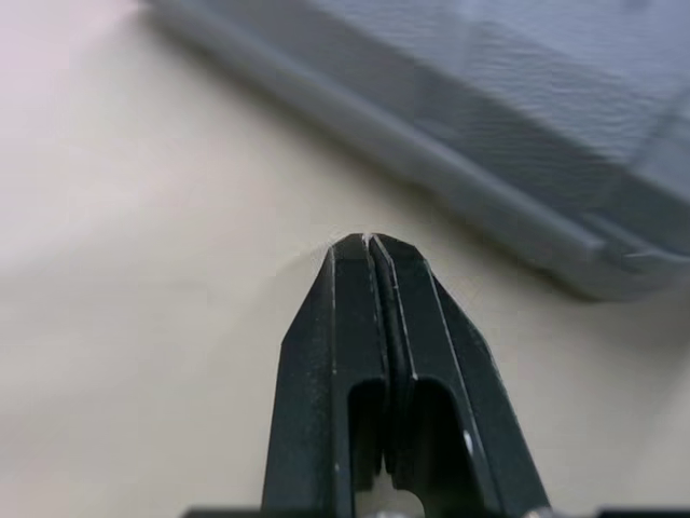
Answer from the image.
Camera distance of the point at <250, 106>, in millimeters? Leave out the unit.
132
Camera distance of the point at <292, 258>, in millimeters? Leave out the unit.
105
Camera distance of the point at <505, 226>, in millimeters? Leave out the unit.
92
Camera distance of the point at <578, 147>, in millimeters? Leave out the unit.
71
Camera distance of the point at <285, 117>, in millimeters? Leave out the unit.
129
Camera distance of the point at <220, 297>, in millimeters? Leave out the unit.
99
